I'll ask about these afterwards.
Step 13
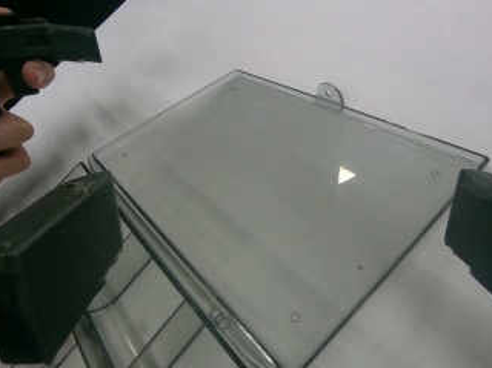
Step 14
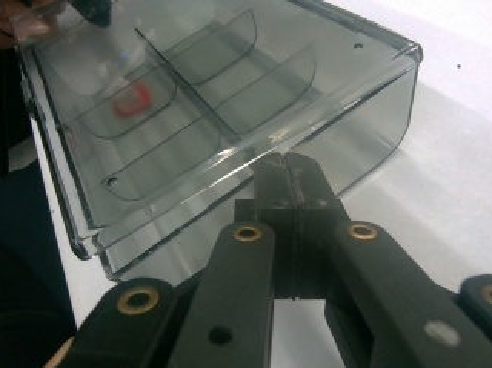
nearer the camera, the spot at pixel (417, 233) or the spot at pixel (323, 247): the spot at pixel (323, 247)
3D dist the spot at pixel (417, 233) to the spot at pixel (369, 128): 0.043 m
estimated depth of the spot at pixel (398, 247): 0.067 m
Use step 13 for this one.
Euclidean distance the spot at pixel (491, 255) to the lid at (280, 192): 0.120 m
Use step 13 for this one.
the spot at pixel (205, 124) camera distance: 0.249 m
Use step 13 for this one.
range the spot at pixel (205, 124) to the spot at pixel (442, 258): 0.176 m
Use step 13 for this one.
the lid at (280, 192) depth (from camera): 0.187 m
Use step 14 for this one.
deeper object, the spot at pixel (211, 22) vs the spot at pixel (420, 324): the spot at pixel (211, 22)
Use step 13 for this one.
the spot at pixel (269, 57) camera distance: 0.257 m
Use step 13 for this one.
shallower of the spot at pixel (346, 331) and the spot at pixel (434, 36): the spot at pixel (346, 331)
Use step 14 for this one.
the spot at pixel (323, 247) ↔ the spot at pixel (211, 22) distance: 0.222 m
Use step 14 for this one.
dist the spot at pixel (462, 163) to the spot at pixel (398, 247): 0.088 m
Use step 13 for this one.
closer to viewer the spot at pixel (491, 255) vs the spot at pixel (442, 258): the spot at pixel (491, 255)
